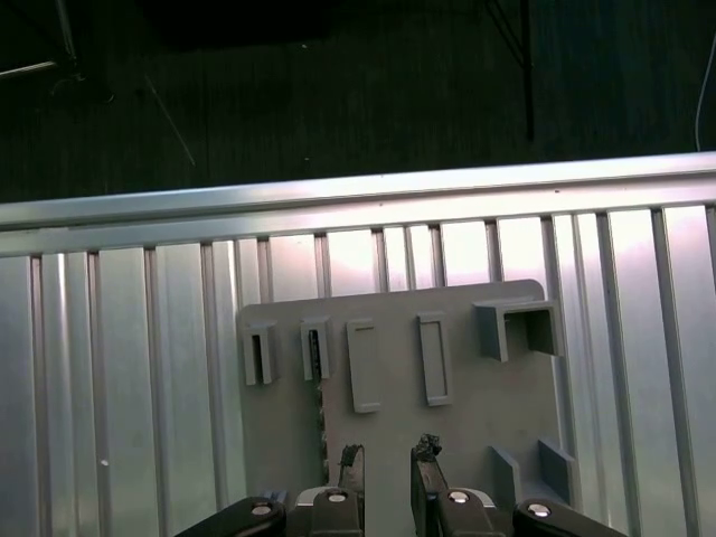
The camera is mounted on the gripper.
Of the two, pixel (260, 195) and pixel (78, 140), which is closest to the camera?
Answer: pixel (260, 195)
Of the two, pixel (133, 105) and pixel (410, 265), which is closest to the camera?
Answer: pixel (410, 265)
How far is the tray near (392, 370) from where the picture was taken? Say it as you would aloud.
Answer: twenty-nine centimetres
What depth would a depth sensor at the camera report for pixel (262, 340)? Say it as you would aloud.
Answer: twenty-seven centimetres
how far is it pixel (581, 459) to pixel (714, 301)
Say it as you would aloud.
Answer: fifteen centimetres
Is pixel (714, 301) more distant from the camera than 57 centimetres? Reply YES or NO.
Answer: NO
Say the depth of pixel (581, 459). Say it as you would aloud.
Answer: thirty centimetres
